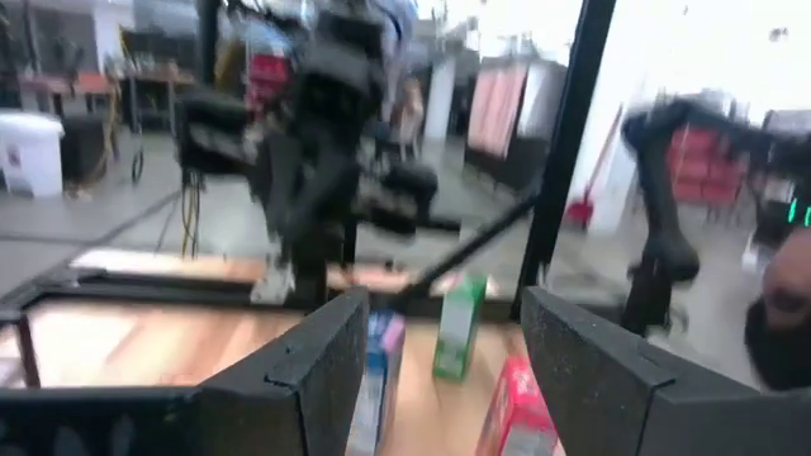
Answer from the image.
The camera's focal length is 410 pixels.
Horizontal move in the image needed to bring the blue cereal box near x=373, y=418 to the red box near x=520, y=432: right.
The gripper lines up with the green box near x=463, y=299 by moving to the right.
the on-screen vertical direction for getting the green box near x=463, y=299 to the red box near x=520, y=432 is down
Judged by distance to the camera, the red box near x=520, y=432 versus the green box near x=463, y=299 is closer.
The way the green box near x=463, y=299 must go, vertically in the frame, to land at the blue cereal box near x=373, y=418 is down.
